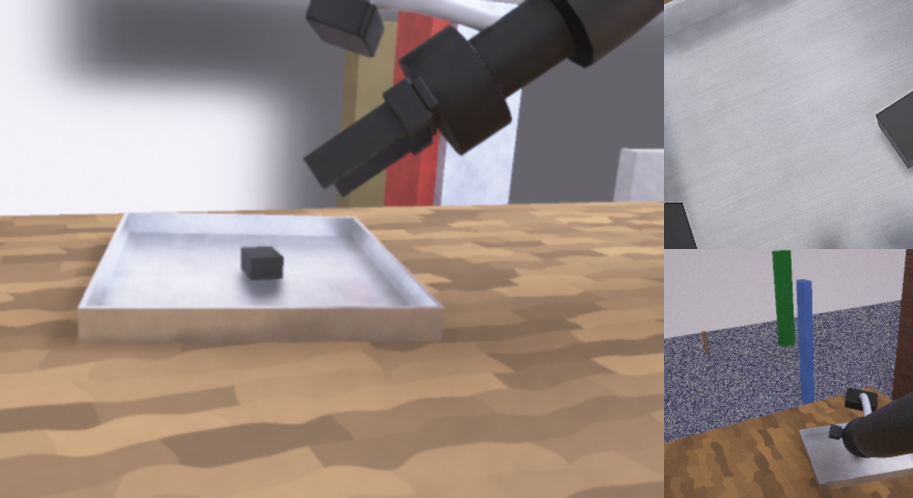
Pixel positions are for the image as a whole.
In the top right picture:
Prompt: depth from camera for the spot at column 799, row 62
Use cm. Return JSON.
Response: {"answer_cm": 19.3}

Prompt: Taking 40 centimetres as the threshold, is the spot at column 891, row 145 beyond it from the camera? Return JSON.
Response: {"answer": false}

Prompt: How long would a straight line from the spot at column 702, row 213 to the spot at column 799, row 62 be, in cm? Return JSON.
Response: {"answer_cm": 8.8}

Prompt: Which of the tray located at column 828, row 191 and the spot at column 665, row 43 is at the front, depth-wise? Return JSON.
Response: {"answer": "tray located at column 828, row 191"}

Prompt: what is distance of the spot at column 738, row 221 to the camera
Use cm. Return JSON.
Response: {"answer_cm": 17.7}

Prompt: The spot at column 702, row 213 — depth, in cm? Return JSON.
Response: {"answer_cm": 18.4}

